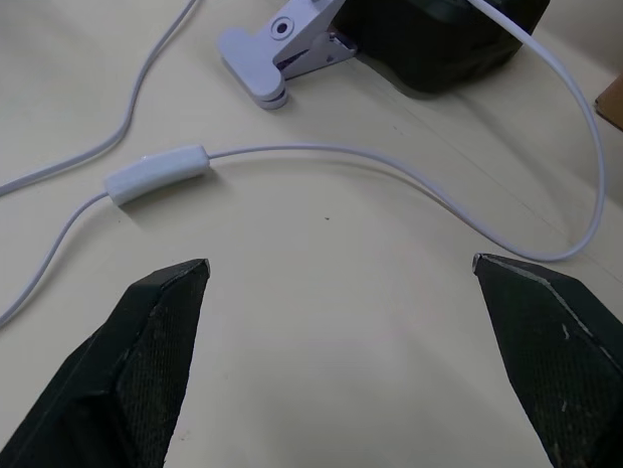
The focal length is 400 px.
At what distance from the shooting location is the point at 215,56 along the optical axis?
1.018 feet

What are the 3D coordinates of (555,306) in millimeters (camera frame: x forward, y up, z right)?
(71, -13, 44)

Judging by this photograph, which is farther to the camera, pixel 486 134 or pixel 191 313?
pixel 486 134

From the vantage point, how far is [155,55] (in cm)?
30.0

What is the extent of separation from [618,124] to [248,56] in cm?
29.3

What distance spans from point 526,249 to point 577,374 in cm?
20.5

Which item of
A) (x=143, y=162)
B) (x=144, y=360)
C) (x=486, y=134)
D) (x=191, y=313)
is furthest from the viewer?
(x=486, y=134)

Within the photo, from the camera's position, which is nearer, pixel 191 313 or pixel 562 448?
pixel 562 448

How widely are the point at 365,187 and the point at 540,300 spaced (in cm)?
18.8

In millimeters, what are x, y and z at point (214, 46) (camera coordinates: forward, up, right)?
(316, 151, -78)

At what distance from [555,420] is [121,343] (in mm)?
76

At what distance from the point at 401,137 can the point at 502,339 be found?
21.8cm

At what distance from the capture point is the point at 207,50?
312 millimetres

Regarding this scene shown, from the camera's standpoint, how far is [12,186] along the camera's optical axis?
224 millimetres

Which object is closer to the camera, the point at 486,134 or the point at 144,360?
the point at 144,360

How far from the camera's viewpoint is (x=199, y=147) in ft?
0.770

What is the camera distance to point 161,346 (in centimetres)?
7.2

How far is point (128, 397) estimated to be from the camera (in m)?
0.059

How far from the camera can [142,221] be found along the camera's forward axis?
0.227 metres

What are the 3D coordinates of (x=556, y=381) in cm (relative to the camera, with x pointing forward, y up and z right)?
(7.1, -2.6, 4.4)

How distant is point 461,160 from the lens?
0.282 metres

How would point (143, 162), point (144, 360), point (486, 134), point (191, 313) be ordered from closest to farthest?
point (144, 360), point (191, 313), point (143, 162), point (486, 134)

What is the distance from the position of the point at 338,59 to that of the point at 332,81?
21 mm
